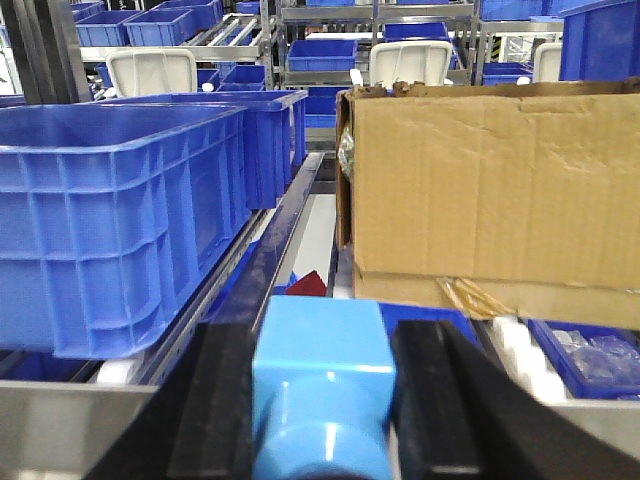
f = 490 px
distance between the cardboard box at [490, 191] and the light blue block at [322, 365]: 34.5 cm
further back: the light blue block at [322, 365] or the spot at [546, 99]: The spot at [546, 99]
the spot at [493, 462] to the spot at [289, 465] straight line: 3.4 cm
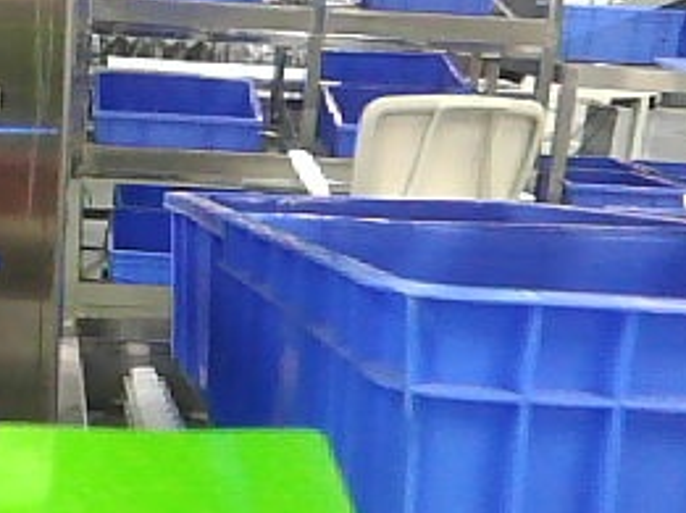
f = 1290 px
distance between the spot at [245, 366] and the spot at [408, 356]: 27.8 cm
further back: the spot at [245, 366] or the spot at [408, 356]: The spot at [245, 366]
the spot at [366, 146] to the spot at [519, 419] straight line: 222.2 cm
